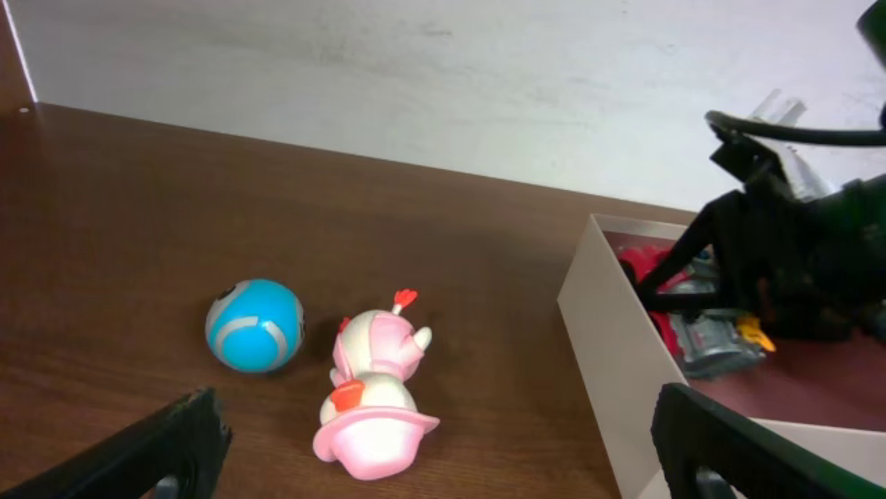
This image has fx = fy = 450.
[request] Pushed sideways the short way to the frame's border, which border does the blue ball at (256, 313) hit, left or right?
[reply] left
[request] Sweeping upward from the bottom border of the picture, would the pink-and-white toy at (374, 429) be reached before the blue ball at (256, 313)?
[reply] yes
